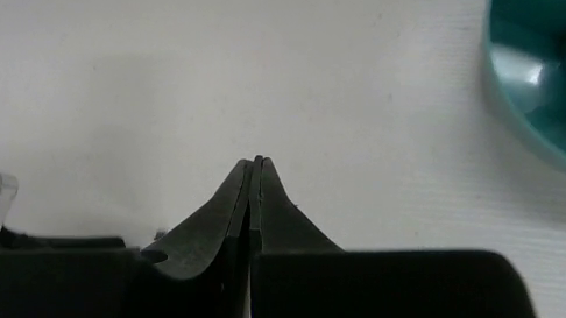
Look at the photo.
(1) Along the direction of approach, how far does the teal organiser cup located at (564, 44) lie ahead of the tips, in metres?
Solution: 0.100 metres
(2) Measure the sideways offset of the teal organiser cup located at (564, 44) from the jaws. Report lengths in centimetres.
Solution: Right: 16.1 centimetres
